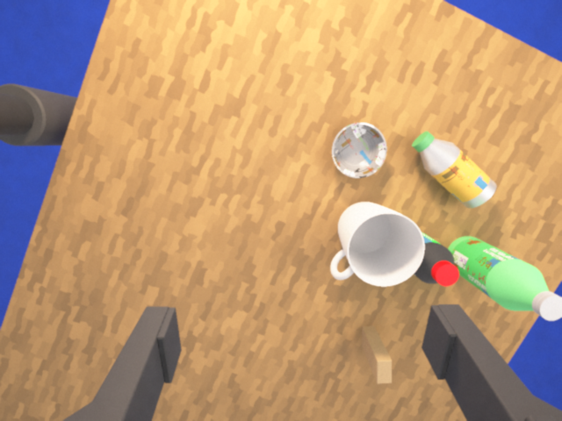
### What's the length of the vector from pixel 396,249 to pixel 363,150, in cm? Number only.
16.0

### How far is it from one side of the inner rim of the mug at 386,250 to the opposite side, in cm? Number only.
9.7

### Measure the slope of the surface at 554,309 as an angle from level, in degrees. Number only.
0

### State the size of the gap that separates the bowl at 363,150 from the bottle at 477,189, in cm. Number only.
3.9

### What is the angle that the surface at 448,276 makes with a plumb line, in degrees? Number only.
90

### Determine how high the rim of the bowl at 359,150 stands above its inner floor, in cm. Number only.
2.5

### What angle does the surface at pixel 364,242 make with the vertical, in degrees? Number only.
90

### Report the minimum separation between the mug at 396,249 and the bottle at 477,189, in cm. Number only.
8.2

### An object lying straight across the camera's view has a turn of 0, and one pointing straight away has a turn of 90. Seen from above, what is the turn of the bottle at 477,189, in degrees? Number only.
41

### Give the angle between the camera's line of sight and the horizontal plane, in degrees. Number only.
79

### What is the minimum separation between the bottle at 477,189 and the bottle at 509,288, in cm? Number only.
5.4

